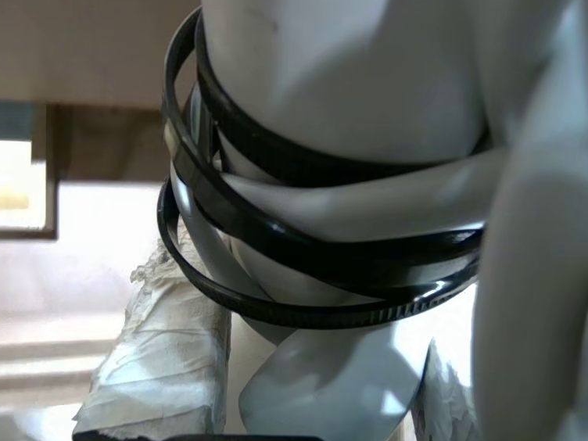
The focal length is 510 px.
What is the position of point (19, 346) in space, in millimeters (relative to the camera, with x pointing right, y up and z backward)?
(-356, -163, -623)

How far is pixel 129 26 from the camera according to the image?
31.1cm

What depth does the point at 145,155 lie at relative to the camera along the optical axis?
2.262 feet

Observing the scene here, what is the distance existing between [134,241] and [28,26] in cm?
40.6

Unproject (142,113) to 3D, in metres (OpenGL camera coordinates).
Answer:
(-0.212, 0.149, -0.688)

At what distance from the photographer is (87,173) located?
66.3 centimetres

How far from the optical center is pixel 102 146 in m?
0.67

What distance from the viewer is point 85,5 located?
0.928 ft

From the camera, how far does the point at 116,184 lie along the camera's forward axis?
675mm

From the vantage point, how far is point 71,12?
291 mm

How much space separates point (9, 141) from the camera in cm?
62.3

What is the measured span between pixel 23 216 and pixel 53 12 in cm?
31.3

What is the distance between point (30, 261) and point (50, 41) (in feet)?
1.28

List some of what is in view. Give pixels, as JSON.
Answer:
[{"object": "white hair dryer", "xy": [342, 59]}]
